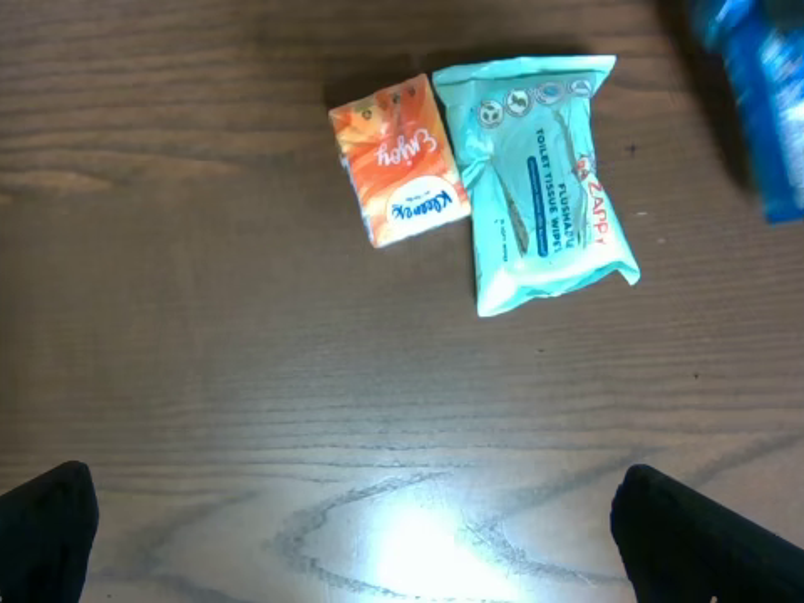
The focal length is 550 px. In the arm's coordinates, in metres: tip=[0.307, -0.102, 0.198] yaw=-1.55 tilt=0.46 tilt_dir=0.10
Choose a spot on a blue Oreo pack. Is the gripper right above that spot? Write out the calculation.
Blue Oreo pack: at (799, 47)
Where the gripper would land: (363, 364)
Gap right in the picture ≈ 0.178 m
Gap up in the picture ≈ 0.141 m
Picture right, in the arm's axes = (cos(yaw), sin(yaw)) = (cos(-1.55), sin(-1.55)) = (0.021, -1.000)
Picture up, in the arm's axes = (-sin(yaw), cos(yaw)) = (1.000, 0.021)
Move = gap right × picture right + gap up × picture up = 0.178 × (0.021, -1.000) + 0.141 × (1.000, 0.021) = (0.145, -0.175) m
New position = tip + move = (0.307, -0.102) + (0.145, -0.175) = (0.452, -0.277) m
Length of the move = √(0.145² + (-0.175)²) = 0.227 m
Lined up (within 0.02 m)? 0.227 ≥ 0.02, so no
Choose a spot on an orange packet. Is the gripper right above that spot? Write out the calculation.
Orange packet: at (389, 126)
Where the gripper would land: (363, 364)
Gap right in the picture ≈ 0.012 m
Gap up in the picture ≈ 0.122 m
Picture right, in the arm's axes = (cos(yaw), sin(yaw)) = (cos(-1.55), sin(-1.55)) = (0.021, -1.000)
Picture up, in the arm's axes = (-sin(yaw), cos(yaw)) = (1.000, 0.021)
Move = gap right × picture right + gap up × picture up = 0.012 × (0.021, -1.000) + 0.122 × (1.000, 0.021) = (0.122, -0.009) m
New position = tip + move = (0.307, -0.102) + (0.122, -0.009) = (0.429, -0.111) m
Length of the move = √(0.122² + (-0.009)²) = 0.122 m
Lined up (within 0.02 m)? 0.122 ≥ 0.02, so no
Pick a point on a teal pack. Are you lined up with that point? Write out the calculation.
Teal pack: at (550, 240)
Where the gripper would land: (363, 364)
Gap right in the picture ≈ 0.088 m
Gap up in the picture ≈ 0.065 m
Picture right, in the arm's axes = (cos(yaw), sin(yaw)) = (cos(-1.55), sin(-1.55)) = (0.021, -1.000)
Picture up, in the arm's axes = (-sin(yaw), cos(yaw)) = (1.000, 0.021)
Move = gap right × picture right + gap up × picture up = 0.088 × (0.021, -1.000) + 0.065 × (1.000, 0.021) = (0.067, -0.087) m
New position = tip + move = (0.307, -0.102) + (0.067, -0.087) = (0.374, -0.189) m
Length of the move = √(0.067² + (-0.087)²) = 0.110 m
Lined up (within 0.02 m)? 0.110 ≥ 0.02, so no
